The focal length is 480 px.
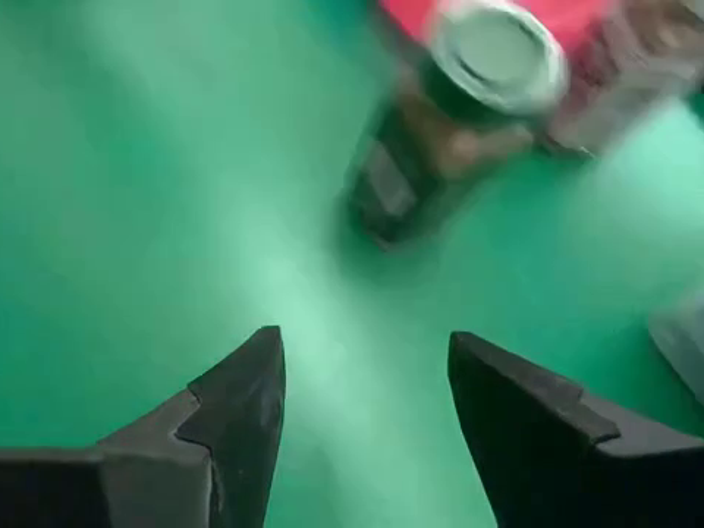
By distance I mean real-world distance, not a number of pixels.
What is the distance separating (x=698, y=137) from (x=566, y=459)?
1.087ft

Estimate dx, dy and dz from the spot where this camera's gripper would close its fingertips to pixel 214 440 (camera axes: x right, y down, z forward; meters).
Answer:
(-0.022, 0.004, -0.049)

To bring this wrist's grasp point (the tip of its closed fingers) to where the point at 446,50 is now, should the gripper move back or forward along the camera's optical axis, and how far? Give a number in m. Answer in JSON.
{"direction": "forward", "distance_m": 0.036}

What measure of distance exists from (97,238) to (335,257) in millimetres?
108

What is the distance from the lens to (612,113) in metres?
0.252

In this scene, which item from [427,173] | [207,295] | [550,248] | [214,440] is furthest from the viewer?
[550,248]

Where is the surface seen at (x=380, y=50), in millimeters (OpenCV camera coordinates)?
(17, -126, 285)

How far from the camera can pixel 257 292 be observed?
21.5 centimetres

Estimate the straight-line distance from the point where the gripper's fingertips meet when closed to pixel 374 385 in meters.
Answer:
0.107

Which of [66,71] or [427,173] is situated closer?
[427,173]

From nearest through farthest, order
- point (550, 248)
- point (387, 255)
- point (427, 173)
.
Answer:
point (427, 173) → point (387, 255) → point (550, 248)

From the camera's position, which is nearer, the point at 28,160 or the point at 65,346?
the point at 65,346

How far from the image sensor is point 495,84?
0.144 metres

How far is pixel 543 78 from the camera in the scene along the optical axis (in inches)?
5.80

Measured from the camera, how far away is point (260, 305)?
0.700 ft

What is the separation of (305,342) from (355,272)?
1.65 inches

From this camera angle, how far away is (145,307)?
0.202 m

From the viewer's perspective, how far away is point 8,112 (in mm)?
222

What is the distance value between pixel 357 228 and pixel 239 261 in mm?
60

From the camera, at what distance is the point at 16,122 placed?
8.70 inches

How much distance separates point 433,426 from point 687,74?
7.83 inches

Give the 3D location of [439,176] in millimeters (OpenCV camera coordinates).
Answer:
(31, -31, 175)

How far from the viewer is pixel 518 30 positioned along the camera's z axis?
153 millimetres

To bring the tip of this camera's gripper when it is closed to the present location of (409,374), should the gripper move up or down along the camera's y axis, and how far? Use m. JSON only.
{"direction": "down", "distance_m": 0.031}

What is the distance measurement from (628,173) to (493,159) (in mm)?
157

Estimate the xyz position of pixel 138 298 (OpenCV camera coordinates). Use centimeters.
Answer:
(-9.3, 1.5, 20.3)

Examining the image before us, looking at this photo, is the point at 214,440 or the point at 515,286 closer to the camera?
the point at 214,440
